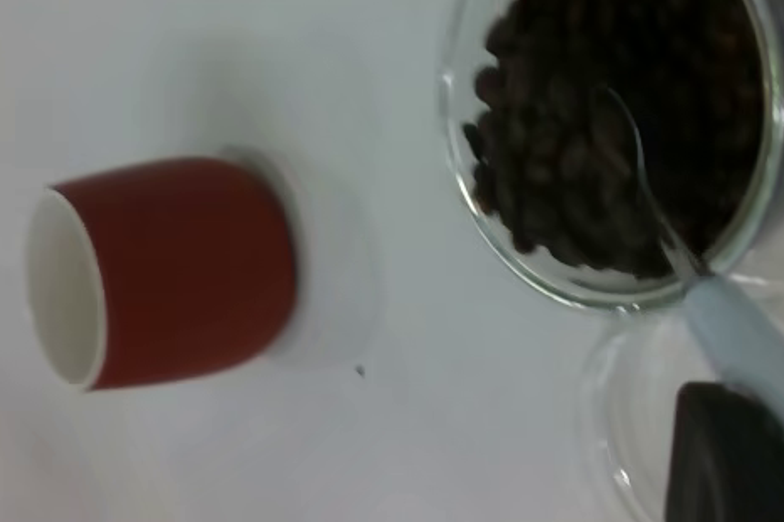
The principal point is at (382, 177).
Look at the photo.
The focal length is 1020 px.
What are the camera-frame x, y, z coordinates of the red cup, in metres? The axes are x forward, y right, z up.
(0.386, -0.083, -0.032)
